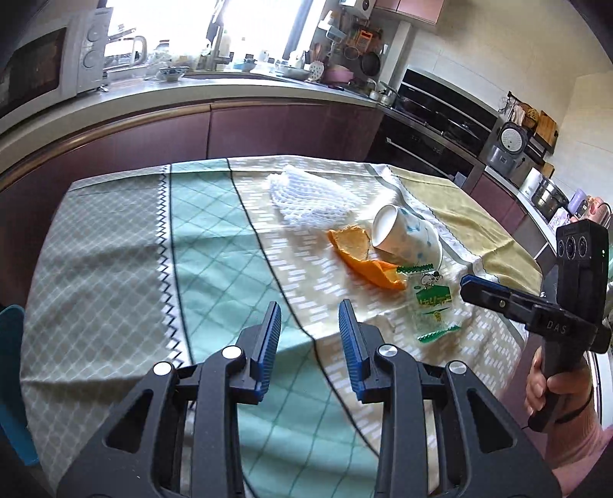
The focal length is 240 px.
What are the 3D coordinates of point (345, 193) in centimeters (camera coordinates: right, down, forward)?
(4.5, -6.8, 29.2)

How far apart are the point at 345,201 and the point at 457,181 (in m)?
1.55

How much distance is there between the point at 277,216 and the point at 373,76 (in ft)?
7.02

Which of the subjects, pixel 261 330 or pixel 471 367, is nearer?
pixel 261 330

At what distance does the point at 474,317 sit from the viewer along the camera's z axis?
232 millimetres

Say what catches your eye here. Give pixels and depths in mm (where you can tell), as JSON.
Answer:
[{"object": "blue bin", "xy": [12, 364]}, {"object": "cloth-covered table", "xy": [133, 248], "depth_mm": 169}, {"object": "rice cooker", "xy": [505, 149]}, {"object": "white foam net", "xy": [307, 195]}, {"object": "clear green-printed wrapper", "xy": [432, 306]}]

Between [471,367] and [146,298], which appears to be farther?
[471,367]

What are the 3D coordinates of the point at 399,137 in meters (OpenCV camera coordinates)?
(0.651, -0.798, 1.490)

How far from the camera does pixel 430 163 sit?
1458mm

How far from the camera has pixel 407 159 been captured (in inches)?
60.04

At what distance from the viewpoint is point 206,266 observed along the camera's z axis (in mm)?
186

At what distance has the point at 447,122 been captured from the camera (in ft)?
4.41

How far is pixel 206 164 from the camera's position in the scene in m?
0.29

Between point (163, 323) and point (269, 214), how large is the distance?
164 millimetres

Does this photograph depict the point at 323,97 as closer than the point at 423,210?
No

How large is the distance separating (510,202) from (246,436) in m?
1.81

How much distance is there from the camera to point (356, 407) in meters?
0.13

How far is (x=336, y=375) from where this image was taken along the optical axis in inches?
5.89
